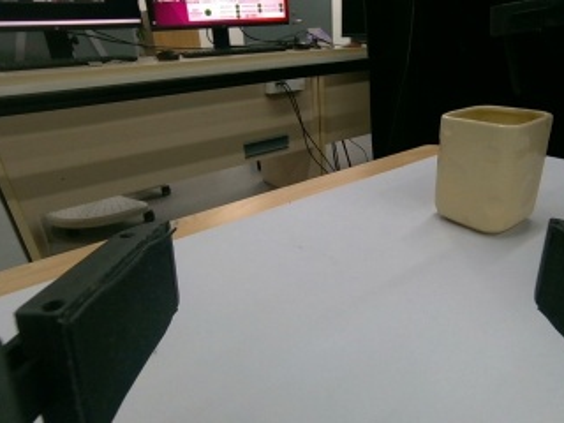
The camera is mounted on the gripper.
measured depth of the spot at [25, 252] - 126.9cm
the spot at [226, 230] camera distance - 42.3cm
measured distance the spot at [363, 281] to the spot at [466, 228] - 14.2cm
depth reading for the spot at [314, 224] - 41.6cm
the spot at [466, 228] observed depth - 37.8cm
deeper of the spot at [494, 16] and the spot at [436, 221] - The spot at [436, 221]
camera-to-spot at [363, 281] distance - 31.5cm
